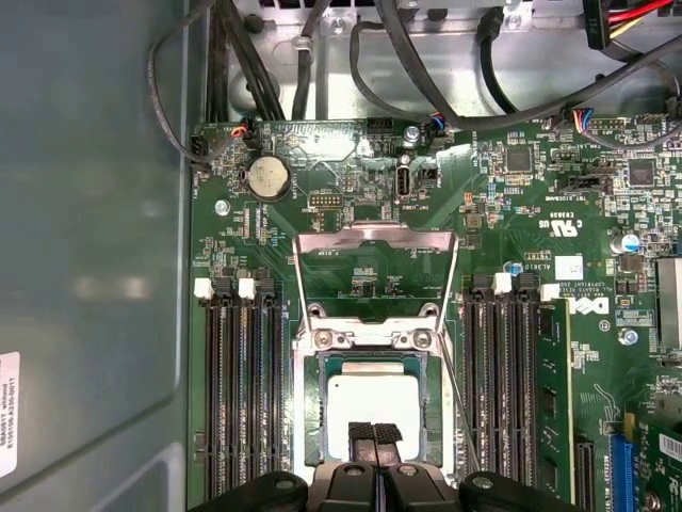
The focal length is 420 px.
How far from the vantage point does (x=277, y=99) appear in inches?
8.89

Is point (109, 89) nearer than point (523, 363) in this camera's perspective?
Yes

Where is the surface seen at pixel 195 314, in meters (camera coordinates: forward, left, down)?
(0.207, 0.071, 0.025)

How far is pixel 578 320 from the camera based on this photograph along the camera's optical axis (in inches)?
7.86

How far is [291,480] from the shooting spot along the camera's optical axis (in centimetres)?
9.8

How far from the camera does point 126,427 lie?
0.158 metres

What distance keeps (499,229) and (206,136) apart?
0.502 feet

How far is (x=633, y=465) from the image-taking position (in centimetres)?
18.4

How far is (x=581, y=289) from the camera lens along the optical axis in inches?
7.88

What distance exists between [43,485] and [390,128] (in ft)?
0.616

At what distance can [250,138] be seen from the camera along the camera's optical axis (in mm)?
201

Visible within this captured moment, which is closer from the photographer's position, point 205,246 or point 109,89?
point 109,89

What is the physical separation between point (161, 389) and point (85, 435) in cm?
5.1

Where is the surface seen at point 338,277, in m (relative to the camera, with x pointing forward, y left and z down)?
(0.206, 0.001, 0.008)

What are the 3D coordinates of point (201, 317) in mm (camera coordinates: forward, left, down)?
(207, 67, 27)

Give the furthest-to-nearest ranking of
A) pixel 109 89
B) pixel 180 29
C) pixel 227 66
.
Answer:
1. pixel 227 66
2. pixel 180 29
3. pixel 109 89

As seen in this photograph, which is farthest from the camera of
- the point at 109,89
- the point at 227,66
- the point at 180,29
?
the point at 227,66

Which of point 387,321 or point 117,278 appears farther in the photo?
point 387,321

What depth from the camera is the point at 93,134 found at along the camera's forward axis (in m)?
0.139

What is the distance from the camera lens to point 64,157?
0.413 feet

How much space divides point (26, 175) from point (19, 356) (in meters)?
0.048

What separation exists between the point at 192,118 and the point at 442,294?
0.153 metres

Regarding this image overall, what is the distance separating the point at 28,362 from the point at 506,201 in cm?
19.7
